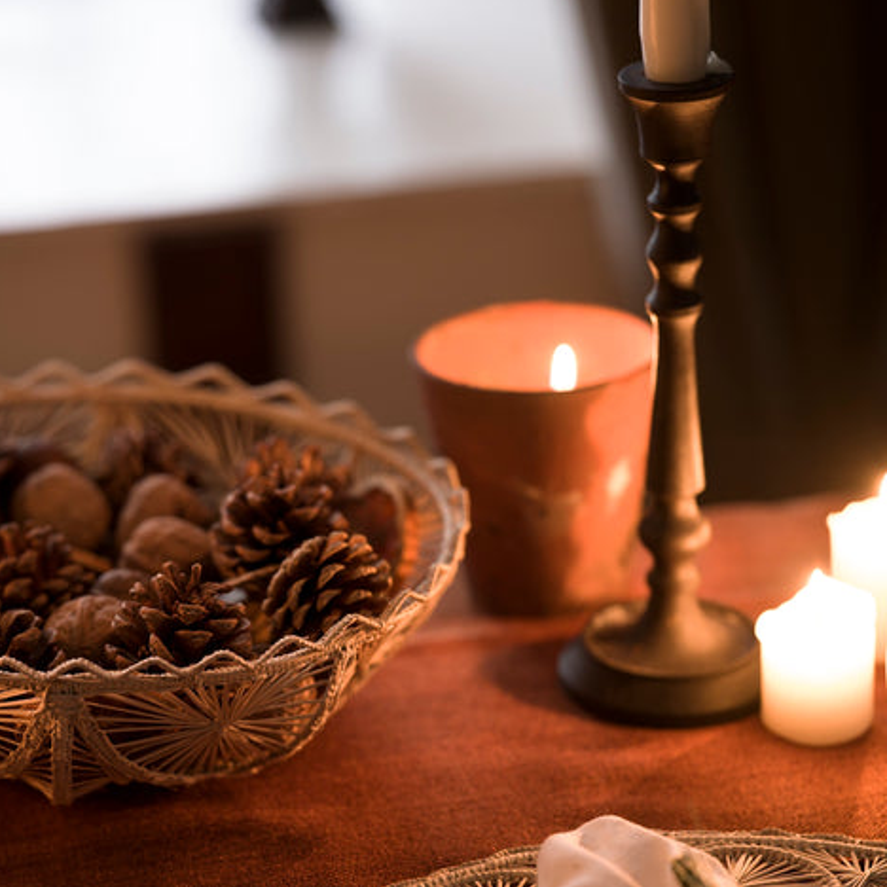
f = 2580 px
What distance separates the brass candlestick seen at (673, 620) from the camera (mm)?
approx. 943 millimeters
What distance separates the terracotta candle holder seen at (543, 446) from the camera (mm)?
approx. 961 millimeters
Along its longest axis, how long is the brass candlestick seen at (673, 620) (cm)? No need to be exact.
approx. 23 centimeters
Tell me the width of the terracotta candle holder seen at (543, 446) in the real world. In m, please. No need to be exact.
approx. 0.08 meters
